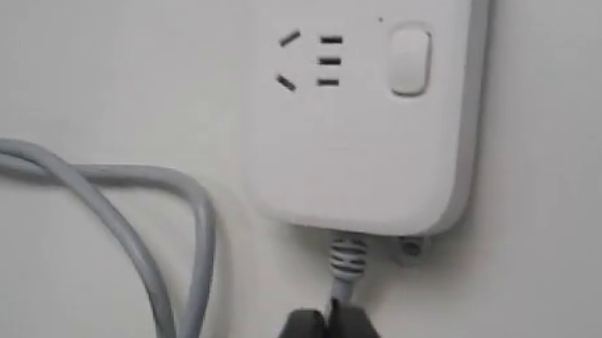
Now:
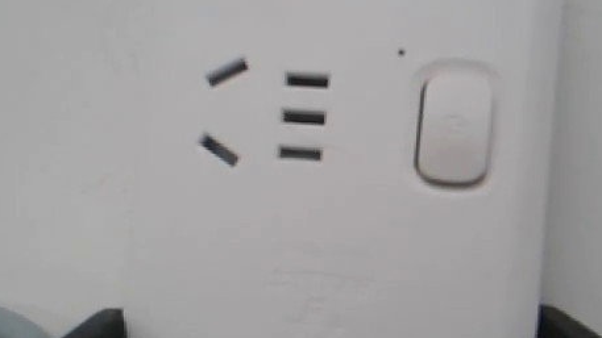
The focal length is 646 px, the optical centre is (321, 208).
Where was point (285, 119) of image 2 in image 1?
[319, 63]
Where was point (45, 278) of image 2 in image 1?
[200, 160]
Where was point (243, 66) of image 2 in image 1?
[297, 34]
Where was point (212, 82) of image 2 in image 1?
[282, 44]
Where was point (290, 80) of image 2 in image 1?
[322, 40]
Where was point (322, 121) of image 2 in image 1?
[339, 63]
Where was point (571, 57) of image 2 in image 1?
[514, 14]
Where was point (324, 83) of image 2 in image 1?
[340, 40]
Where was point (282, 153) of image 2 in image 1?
[319, 83]
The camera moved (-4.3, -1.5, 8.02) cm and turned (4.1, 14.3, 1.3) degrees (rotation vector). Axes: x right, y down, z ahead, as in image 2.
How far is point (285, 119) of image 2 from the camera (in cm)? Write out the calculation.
In image 1: (319, 63)
Lens distortion: small
Without the rotation = (319, 63) rotated by (-4.1, -14.3, -1.3) degrees = (152, 109)
Parallax in x = 152 - 285 = -133 px
Pixels from centre = 152 - 321 = -169 px
Depth = (focal length * move right - pixels from centre * move ahead) / parallax = (646 * (-4.3) - (-169) * 8.02) / (-133) = (-2777.8 - (-1355.38)) / (-133) = -1422.42 / (-133) = 10.7 cm
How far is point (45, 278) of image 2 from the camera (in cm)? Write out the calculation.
In image 1: (200, 160)
Lens distortion: small
Without the rotation = (200, 160) rotated by (-4.1, -14.3, -1.3) degrees = (21, 209)
Parallax in y = 209 - 278 = -69 px
Pixels from centre = 209 - 208 = 1 px
Depth = (focal length * move down - pixels from centre * move ahead) / parallax = (646 * (-1.5) - 1 * 8.02) / (-69) = (-969 - 8.02) / (-69) = -977.02 / (-69) = 14.2 cm
